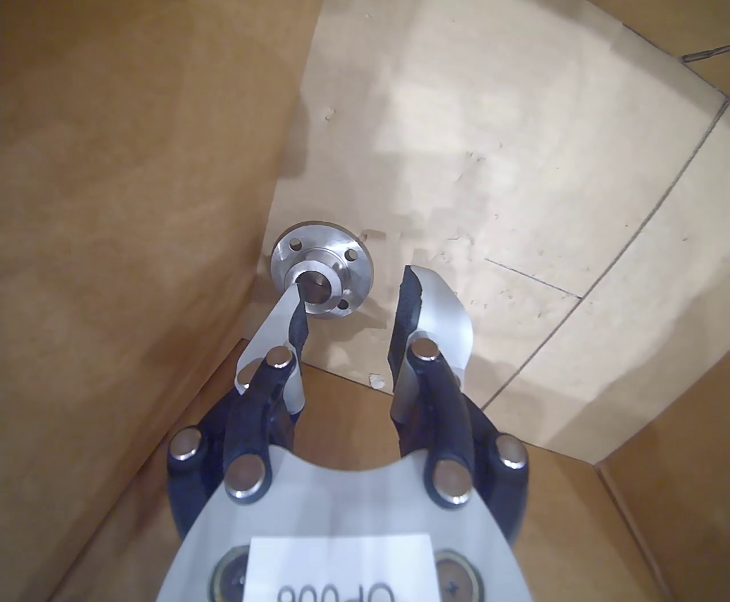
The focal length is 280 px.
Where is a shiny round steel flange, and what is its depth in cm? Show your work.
Pixel: (320, 256)
Edges: (281, 235), (364, 299)
Size in pixels = √((364 - 281)² + (299 - 235)²) = 105 px
Actual size ≈ 5.5 cm
Depth = focal length · actual size / size in pixels = 280 · 5.5 / 105 = 14.7 cm
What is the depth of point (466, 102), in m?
0.11
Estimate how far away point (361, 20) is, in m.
0.10
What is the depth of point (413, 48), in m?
0.11
